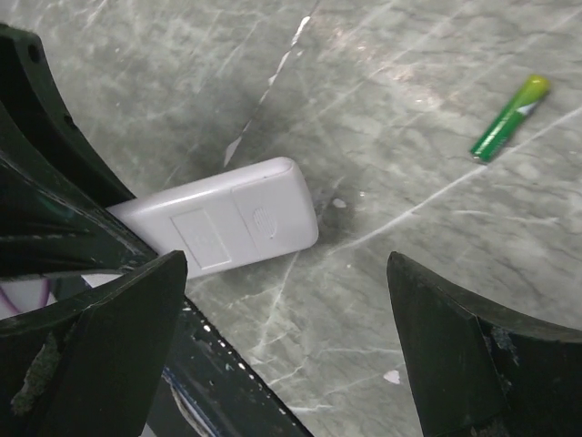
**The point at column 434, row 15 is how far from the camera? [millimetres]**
~187 millimetres

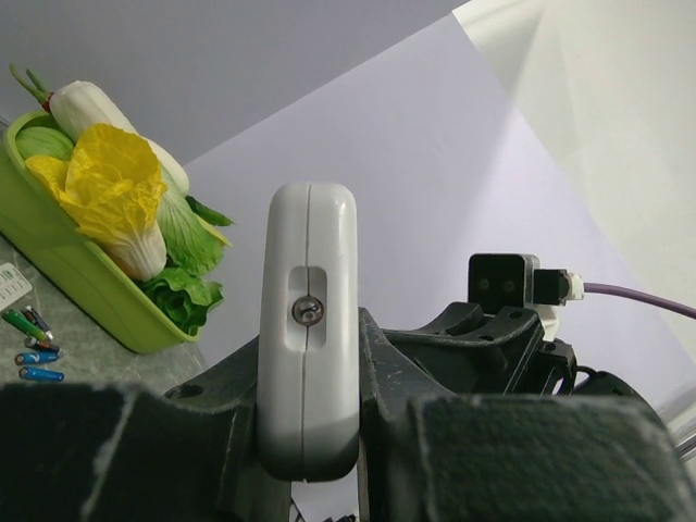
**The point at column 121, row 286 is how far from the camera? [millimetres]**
~518 millimetres

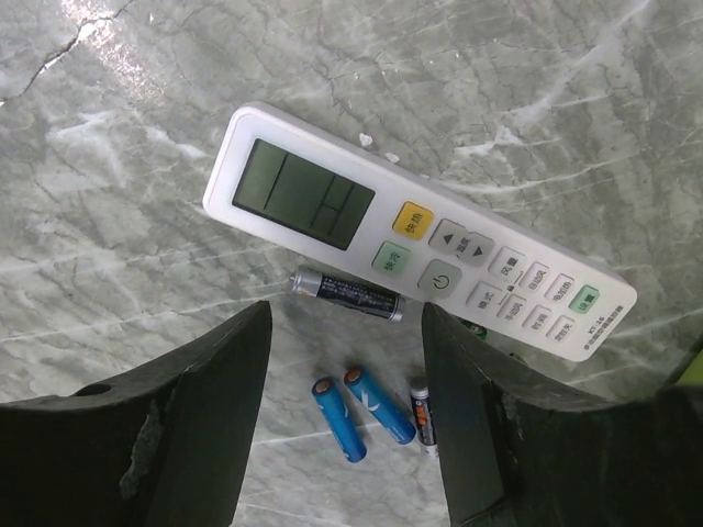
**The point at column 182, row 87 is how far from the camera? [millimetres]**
~130 millimetres

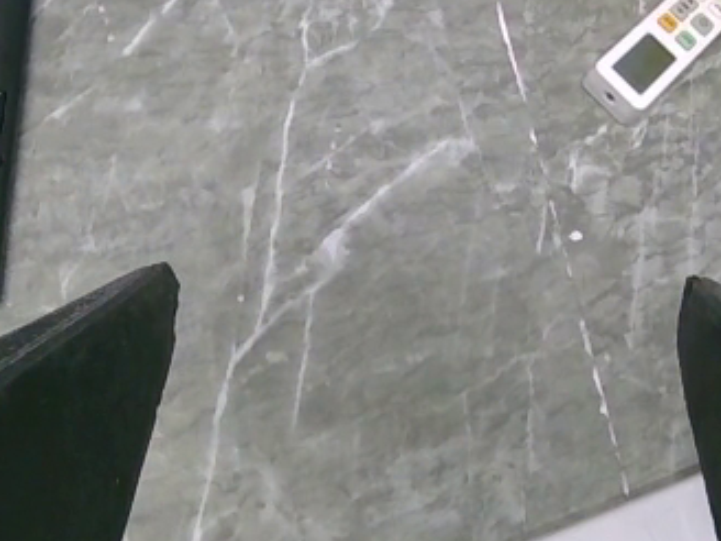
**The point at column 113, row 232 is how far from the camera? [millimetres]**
~375 millimetres

